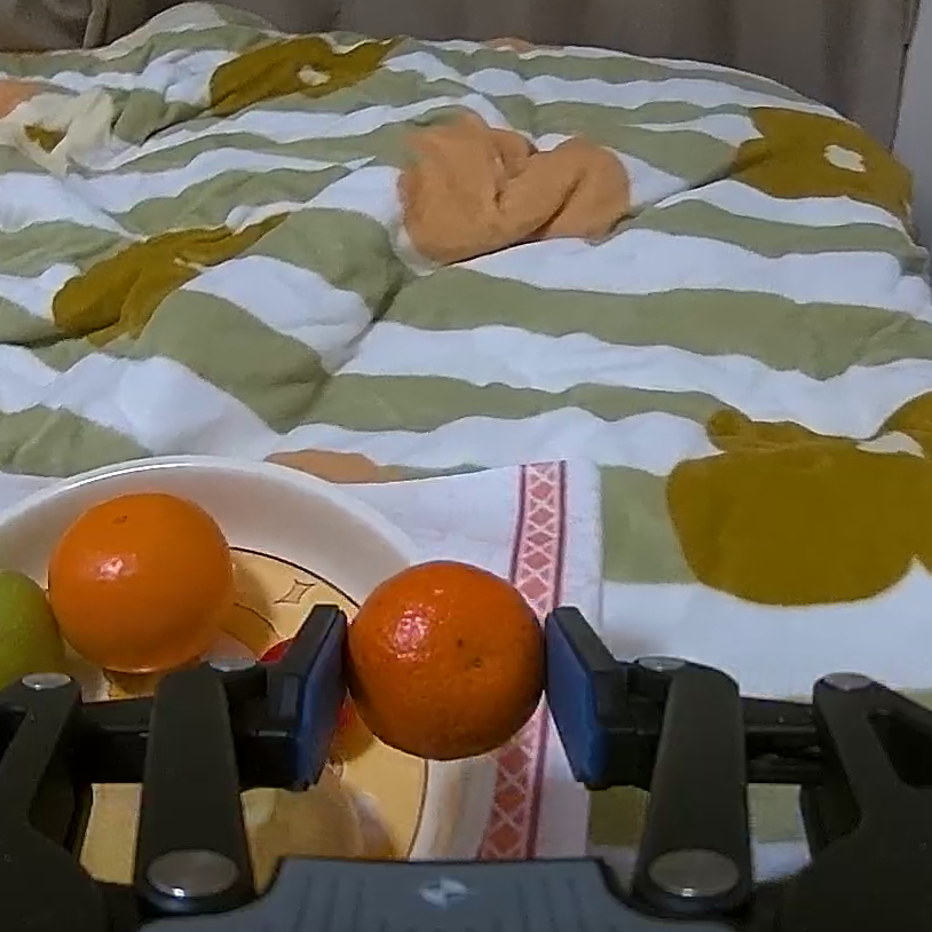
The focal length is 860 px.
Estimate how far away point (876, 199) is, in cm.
77.7
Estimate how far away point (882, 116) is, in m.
1.051
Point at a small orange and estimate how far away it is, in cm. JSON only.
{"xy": [443, 647], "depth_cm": 12.9}
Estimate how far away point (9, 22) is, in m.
1.151
